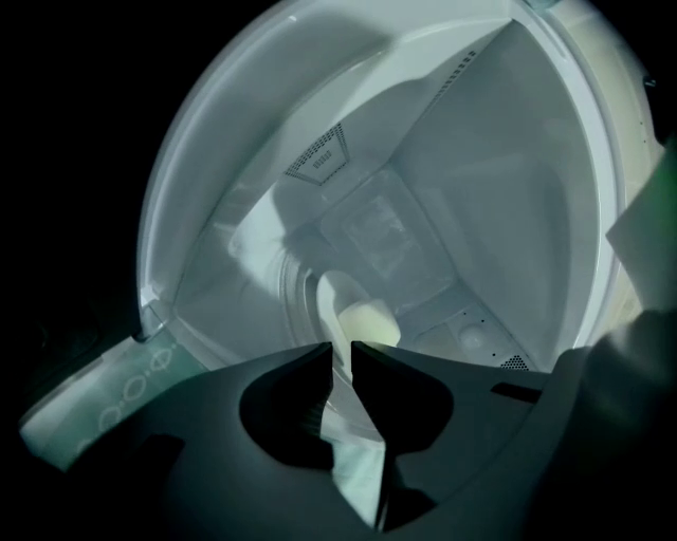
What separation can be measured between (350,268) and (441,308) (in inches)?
7.73

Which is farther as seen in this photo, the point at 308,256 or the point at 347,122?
the point at 308,256

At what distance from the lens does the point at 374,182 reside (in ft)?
0.798

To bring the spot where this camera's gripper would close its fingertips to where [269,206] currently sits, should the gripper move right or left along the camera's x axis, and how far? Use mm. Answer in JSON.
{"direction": "left", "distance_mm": 66}

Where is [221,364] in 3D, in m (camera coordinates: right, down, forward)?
(-0.069, 0.055, 0.072)

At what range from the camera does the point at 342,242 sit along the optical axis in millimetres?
298

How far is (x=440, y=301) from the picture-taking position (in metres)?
0.290

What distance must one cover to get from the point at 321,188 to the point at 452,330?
30.5 centimetres

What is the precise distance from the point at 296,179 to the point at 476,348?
308 mm

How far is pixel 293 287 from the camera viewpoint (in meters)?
0.143

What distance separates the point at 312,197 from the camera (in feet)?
0.668

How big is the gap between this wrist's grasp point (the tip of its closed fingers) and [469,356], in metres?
0.200

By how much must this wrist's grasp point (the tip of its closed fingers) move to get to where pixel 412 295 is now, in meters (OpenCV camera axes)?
(0.149, 0.003, 0.219)

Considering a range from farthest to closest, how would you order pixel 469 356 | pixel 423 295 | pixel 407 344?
pixel 423 295 > pixel 407 344 > pixel 469 356

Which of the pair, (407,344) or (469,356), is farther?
(407,344)

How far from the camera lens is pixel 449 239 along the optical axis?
0.780 feet

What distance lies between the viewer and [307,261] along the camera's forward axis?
18.3 centimetres

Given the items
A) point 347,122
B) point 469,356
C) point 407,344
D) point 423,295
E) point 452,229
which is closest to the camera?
point 347,122

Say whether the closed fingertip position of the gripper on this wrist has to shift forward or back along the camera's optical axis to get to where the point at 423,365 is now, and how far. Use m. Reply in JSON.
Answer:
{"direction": "back", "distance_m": 0.052}

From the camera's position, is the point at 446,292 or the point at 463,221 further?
the point at 446,292

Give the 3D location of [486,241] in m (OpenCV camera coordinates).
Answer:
(0.181, -0.035, 0.156)

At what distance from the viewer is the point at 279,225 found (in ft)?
0.473

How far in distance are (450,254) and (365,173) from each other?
20.7cm

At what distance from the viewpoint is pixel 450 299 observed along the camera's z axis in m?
0.277

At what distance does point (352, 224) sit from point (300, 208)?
121 mm

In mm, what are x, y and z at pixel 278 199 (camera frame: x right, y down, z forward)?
(-53, -61, 127)

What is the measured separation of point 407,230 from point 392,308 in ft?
0.570
